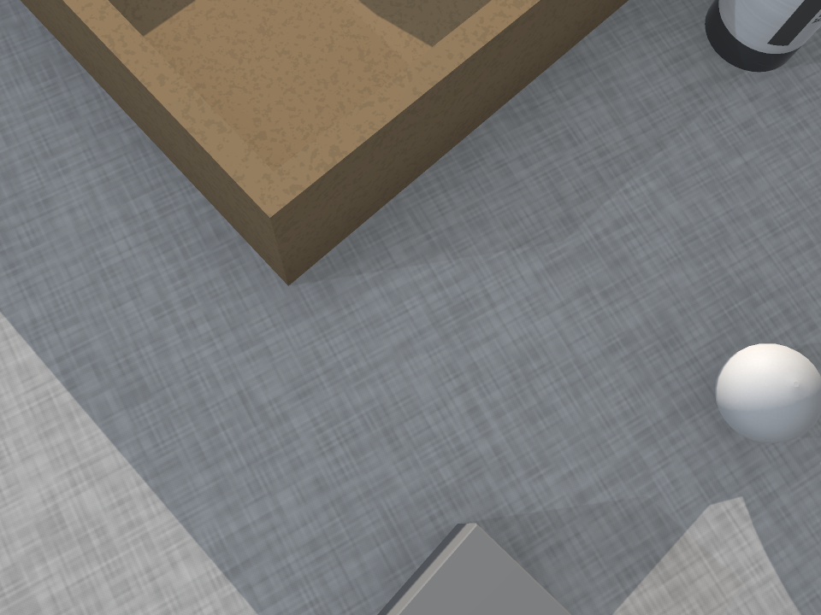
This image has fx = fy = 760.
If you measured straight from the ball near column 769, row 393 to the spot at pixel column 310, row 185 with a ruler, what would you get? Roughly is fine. About 19 cm, straight-line.
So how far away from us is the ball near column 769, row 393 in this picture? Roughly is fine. 29 cm from the camera.
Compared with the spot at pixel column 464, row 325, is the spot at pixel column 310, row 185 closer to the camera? yes
